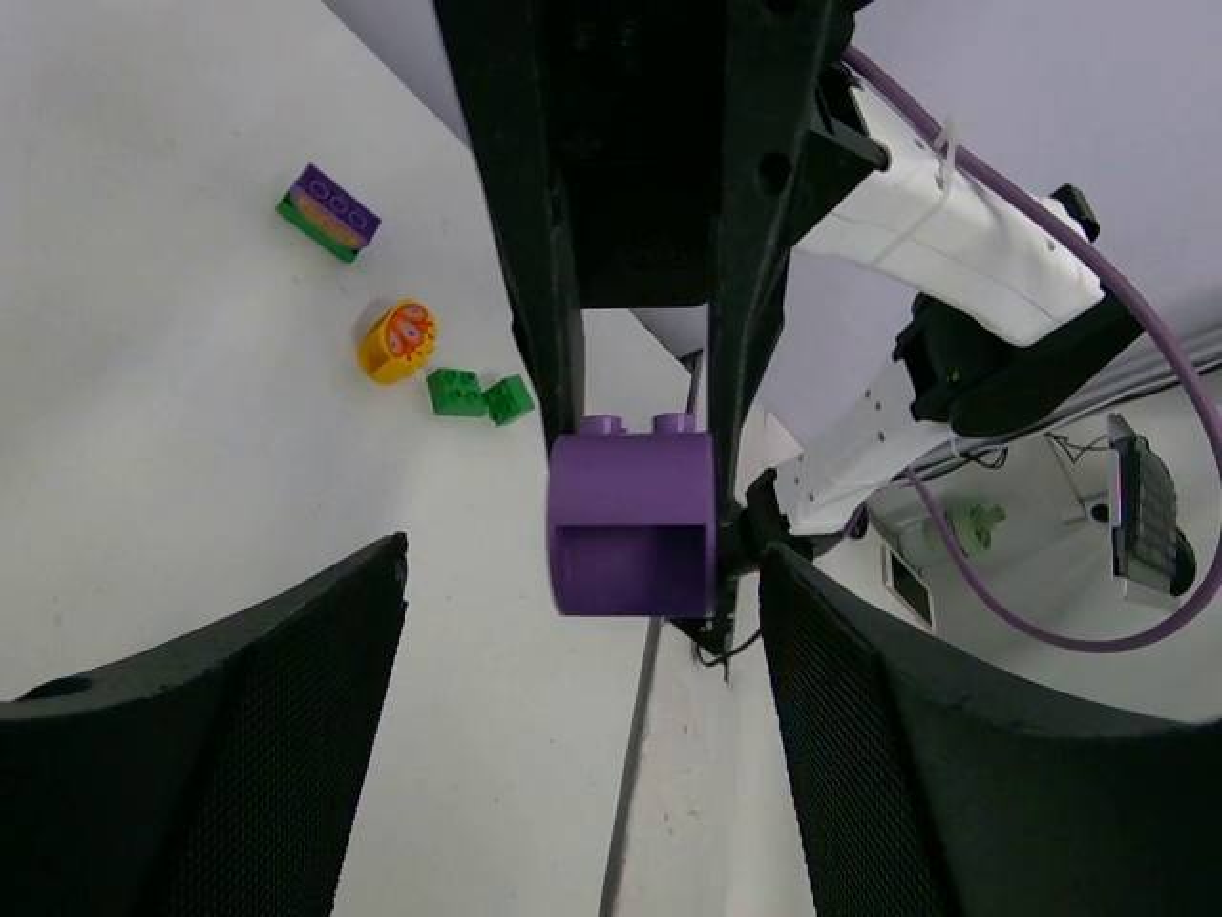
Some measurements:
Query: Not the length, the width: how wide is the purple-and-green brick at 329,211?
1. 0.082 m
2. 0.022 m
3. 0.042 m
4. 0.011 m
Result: 3
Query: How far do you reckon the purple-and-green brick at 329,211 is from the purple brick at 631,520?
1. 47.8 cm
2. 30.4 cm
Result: 1
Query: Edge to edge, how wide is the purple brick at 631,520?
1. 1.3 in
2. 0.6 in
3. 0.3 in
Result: 1
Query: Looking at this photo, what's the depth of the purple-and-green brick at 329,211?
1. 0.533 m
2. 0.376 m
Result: 1
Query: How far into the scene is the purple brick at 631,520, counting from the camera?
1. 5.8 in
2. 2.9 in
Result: 1
